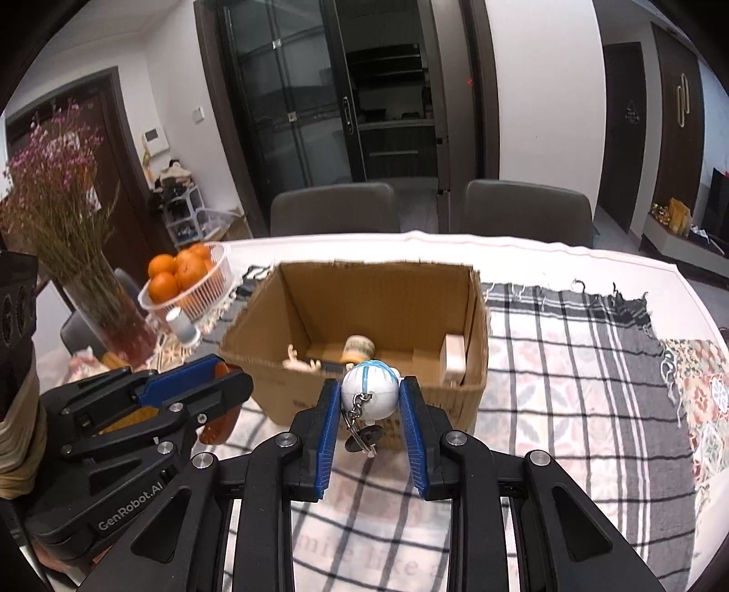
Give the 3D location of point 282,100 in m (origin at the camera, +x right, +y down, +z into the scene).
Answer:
(-0.495, -1.218, 1.210)

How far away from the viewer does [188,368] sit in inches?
5.29

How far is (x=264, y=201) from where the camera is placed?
5.685 feet

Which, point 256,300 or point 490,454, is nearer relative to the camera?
point 490,454

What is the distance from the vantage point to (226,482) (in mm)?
63

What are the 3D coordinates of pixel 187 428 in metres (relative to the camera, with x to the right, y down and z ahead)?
(-0.073, 0.046, 0.089)

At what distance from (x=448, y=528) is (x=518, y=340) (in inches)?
10.92

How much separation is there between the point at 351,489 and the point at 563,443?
25.5cm

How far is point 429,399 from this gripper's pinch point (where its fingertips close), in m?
0.078

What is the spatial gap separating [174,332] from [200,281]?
0.118 m

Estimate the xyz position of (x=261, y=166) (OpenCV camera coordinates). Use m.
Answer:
(-0.693, -0.954, 1.545)

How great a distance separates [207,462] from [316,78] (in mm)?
1673

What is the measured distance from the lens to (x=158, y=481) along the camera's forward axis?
0.197ft

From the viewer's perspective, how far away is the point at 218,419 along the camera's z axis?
5.34 inches

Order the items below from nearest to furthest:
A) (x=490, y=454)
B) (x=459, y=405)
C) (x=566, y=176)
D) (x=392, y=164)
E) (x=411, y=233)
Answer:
(x=490, y=454), (x=459, y=405), (x=411, y=233), (x=566, y=176), (x=392, y=164)

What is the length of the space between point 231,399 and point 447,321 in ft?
0.863

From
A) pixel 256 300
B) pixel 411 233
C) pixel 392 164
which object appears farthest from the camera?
pixel 392 164

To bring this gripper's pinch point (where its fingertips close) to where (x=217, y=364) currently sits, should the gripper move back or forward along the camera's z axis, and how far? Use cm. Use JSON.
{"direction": "forward", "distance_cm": 2.0}

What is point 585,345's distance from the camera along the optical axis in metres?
0.340

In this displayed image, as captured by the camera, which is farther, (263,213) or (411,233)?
(263,213)

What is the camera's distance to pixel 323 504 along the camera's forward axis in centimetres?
25.2

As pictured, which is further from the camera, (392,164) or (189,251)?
(392,164)

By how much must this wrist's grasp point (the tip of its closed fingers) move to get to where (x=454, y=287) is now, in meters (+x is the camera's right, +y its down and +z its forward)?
(0.092, -0.065, 0.164)

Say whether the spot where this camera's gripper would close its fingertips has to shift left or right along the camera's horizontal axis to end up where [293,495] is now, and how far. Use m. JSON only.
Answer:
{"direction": "left", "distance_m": 0.022}

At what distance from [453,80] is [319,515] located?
1733 mm

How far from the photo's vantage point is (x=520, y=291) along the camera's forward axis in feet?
1.458

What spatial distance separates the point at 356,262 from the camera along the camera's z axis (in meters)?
0.309
